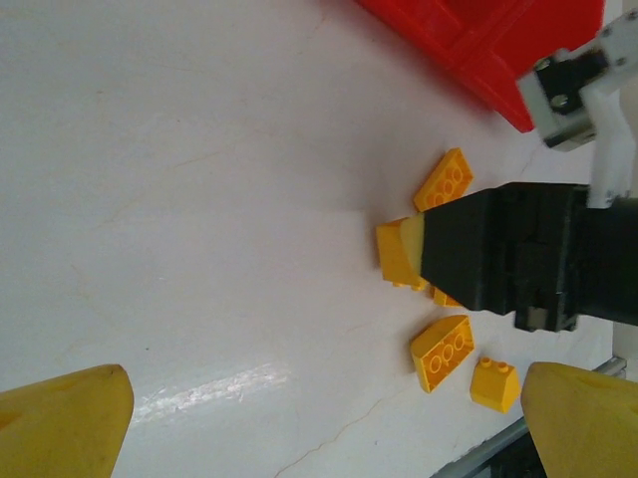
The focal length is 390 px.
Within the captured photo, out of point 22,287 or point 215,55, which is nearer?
point 22,287

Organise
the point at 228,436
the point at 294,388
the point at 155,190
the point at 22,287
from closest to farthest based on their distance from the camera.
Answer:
the point at 22,287
the point at 155,190
the point at 228,436
the point at 294,388

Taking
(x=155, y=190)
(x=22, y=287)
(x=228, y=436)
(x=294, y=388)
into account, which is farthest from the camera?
(x=294, y=388)

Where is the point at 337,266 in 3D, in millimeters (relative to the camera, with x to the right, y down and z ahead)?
(12, 18, 260)

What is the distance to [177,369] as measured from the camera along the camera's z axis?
0.652 feet

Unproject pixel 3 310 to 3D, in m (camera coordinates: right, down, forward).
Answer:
(-0.127, 0.029, 0.156)

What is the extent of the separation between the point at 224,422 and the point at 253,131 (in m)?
0.163

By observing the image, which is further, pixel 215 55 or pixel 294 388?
pixel 294 388

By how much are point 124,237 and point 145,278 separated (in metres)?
0.022

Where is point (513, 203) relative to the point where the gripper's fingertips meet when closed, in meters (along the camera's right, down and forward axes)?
(0.085, -0.050, 0.081)

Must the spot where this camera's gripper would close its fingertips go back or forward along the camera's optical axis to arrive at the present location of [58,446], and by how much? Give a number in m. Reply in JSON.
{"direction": "back", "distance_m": 0.023}

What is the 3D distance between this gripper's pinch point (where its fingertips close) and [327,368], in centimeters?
17.2

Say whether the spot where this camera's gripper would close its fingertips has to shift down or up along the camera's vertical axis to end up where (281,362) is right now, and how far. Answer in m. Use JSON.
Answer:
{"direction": "down", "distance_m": 0.040}

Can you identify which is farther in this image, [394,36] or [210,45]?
[394,36]

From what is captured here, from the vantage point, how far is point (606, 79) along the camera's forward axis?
160mm

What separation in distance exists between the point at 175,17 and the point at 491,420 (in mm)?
427

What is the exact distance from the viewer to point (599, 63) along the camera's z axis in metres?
0.162

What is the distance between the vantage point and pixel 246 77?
0.710 feet

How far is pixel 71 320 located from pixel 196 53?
0.464ft

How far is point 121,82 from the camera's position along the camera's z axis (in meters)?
0.179

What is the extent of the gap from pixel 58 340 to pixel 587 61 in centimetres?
25.6

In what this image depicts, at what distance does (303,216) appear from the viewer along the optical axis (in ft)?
0.795

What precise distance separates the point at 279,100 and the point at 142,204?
9.9 centimetres

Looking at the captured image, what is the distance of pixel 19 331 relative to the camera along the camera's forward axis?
0.159 meters

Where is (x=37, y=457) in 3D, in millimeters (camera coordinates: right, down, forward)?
(-47, 37, 65)

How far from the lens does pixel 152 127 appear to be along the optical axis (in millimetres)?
187

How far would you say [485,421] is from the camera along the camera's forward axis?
1.247 feet
